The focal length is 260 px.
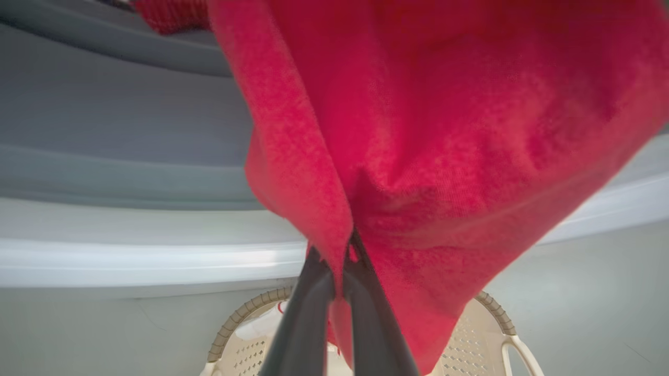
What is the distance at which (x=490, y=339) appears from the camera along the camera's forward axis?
22.8 centimetres

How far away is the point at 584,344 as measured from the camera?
1.168ft

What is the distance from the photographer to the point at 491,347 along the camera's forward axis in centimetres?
22.7

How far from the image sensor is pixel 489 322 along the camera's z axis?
0.749 ft

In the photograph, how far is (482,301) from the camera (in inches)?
9.07
